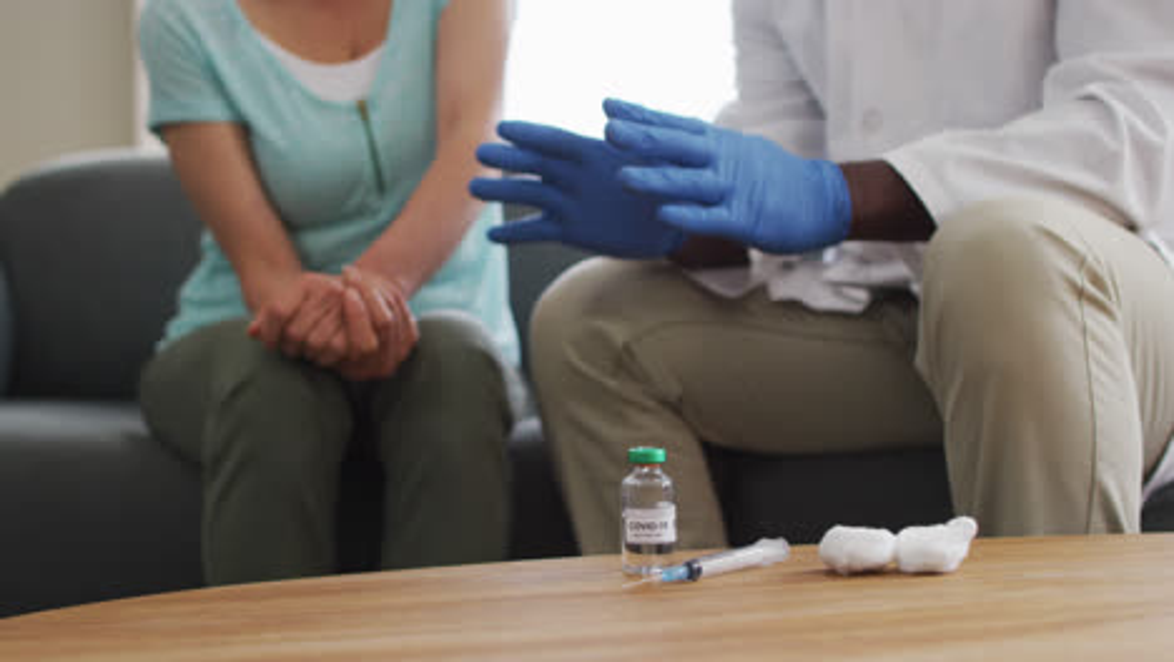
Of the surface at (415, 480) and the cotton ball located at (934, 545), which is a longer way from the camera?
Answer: surface at (415, 480)
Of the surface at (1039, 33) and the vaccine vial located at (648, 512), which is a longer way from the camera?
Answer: surface at (1039, 33)
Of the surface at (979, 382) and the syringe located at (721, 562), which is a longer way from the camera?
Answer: surface at (979, 382)
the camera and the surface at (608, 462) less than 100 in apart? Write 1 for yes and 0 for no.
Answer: 1
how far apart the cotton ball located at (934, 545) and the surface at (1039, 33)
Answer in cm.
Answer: 56.2
